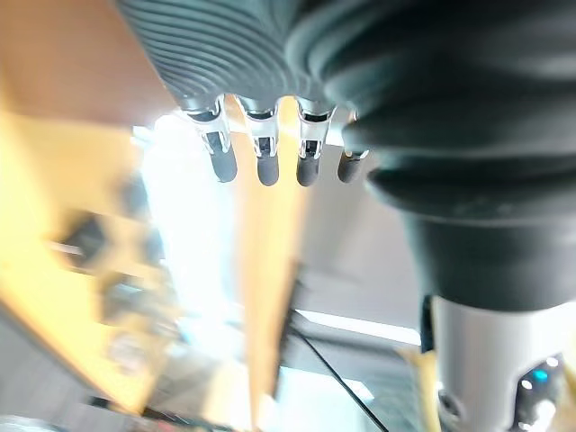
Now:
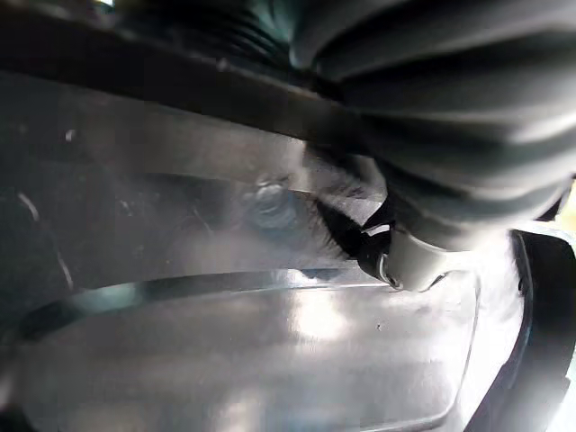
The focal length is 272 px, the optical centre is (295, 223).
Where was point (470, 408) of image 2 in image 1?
out of view
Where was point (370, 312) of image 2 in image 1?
out of view
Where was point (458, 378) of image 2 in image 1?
out of view
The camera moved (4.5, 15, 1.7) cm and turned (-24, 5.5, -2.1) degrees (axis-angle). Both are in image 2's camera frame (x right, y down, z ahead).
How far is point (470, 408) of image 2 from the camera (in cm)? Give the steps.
In image 1: out of view, so can't triangulate
Estimated depth ≈ 18.1 cm
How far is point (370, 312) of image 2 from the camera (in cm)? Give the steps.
In image 1: out of view, so can't triangulate
Estimated depth ≈ 12.4 cm
